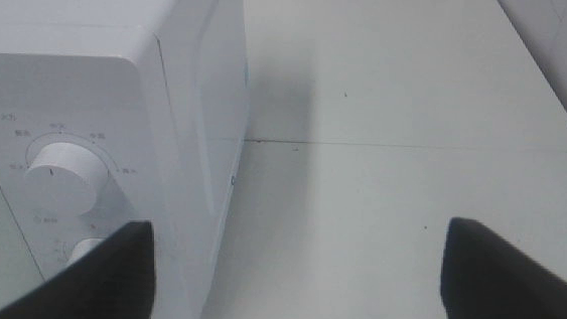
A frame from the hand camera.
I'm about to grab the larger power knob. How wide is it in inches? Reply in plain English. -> Probably around 1.4 inches.
